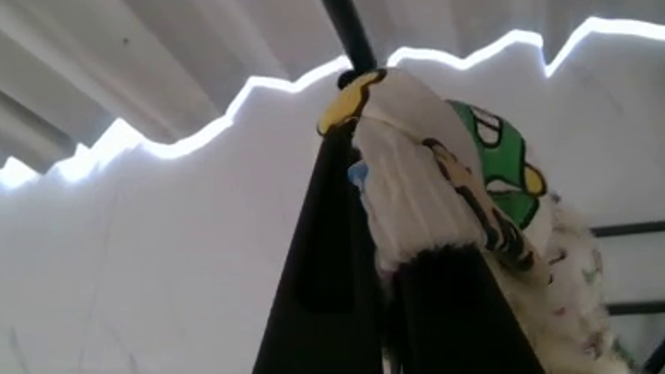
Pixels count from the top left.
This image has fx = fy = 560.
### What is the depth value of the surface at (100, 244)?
I'd say 51.7 inches.

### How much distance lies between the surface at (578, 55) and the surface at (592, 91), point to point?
Somewhere around 3.4 inches.

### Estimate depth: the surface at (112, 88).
46.3 inches or so.

